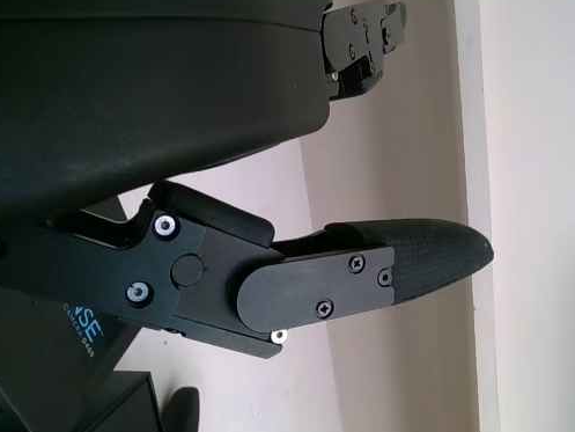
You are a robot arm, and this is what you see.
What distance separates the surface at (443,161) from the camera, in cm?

44.7

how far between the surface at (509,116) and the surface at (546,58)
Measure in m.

0.058

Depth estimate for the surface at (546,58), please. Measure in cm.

41.1

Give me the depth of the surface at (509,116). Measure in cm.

43.5

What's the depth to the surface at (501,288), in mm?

493

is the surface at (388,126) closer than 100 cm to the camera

Yes

